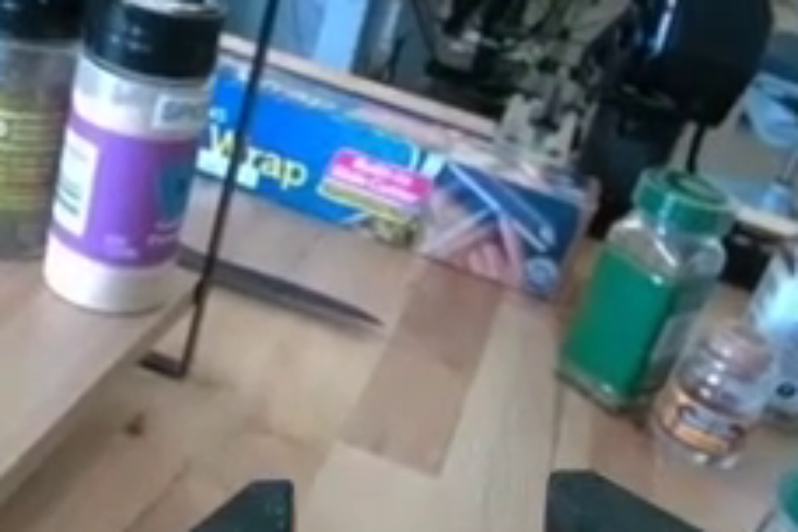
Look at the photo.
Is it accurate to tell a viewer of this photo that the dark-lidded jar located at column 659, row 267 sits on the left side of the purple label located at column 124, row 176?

no

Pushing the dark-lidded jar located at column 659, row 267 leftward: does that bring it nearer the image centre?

yes

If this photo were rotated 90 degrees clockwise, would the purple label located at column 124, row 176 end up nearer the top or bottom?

top

